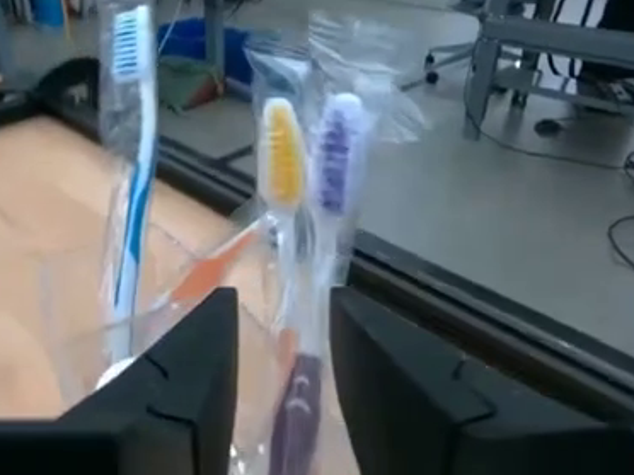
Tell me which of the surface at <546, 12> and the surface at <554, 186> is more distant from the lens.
surface at <546, 12>
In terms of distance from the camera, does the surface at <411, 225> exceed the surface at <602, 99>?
no
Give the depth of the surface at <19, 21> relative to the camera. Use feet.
11.2
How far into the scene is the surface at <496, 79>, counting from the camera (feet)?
8.7
